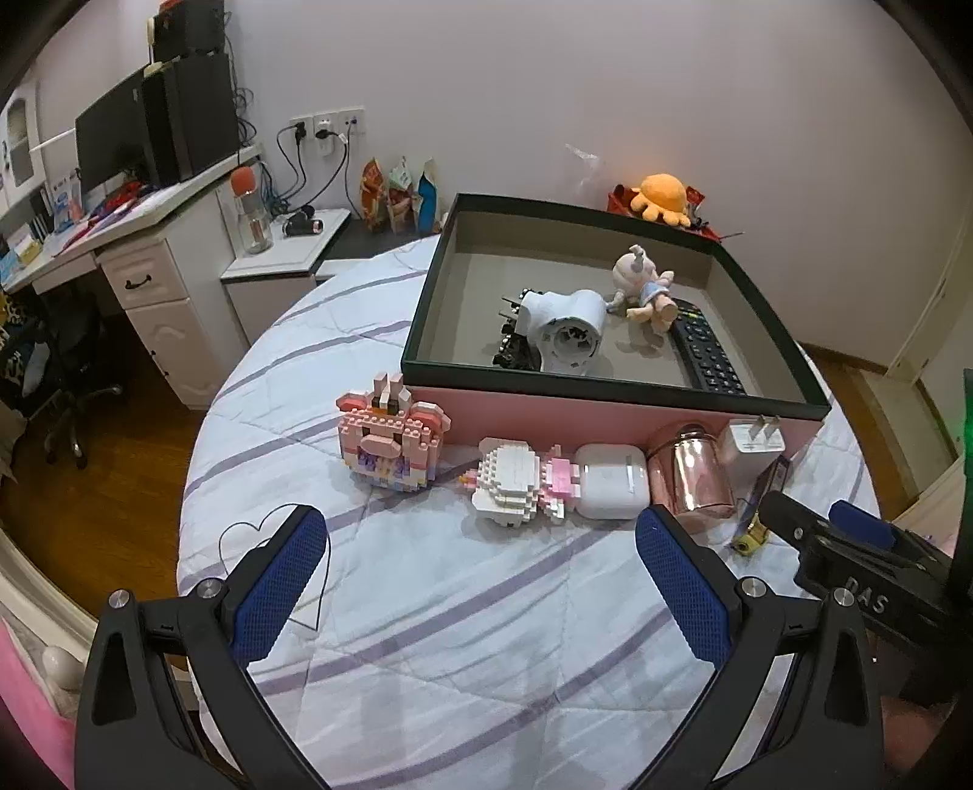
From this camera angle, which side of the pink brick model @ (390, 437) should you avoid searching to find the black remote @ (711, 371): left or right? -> left
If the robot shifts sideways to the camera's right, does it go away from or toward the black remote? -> toward
